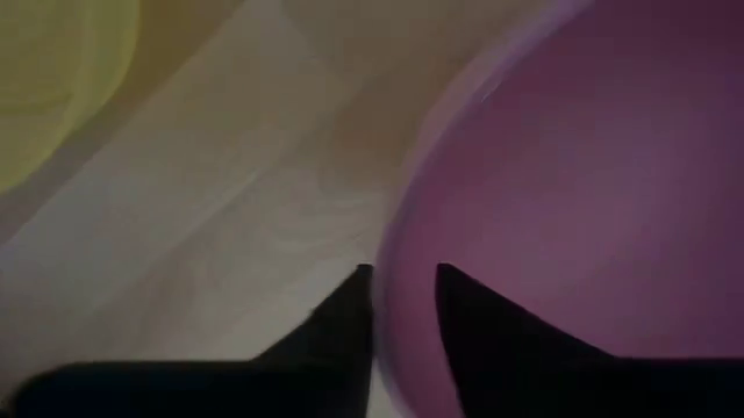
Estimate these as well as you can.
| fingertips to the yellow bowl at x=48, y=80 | 13 cm |
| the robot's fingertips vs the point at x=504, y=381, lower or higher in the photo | higher |
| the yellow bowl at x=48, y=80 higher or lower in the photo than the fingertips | higher |
